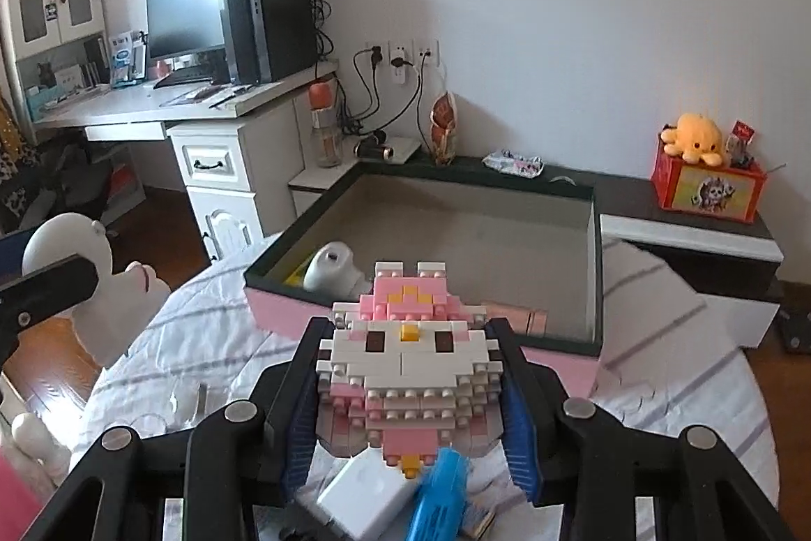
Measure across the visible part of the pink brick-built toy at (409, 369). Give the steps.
True size ≈ 4.2 cm
Edge pixels: (316, 368), (502, 370)
Size in the image = √((502 − 316)² + (370 − 368)²) = 186 px
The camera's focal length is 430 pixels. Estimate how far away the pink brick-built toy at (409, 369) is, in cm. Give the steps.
Depth = focal length × true size / size in the image = 430 × 4.2 / 186 = 9.7 cm
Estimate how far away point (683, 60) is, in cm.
101.0
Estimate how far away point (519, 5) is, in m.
1.121
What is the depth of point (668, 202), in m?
1.045
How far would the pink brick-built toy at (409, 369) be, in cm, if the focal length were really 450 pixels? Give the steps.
Depth = focal length × true size / size in the image = 450 × 4.2 / 186 = 10.2 cm
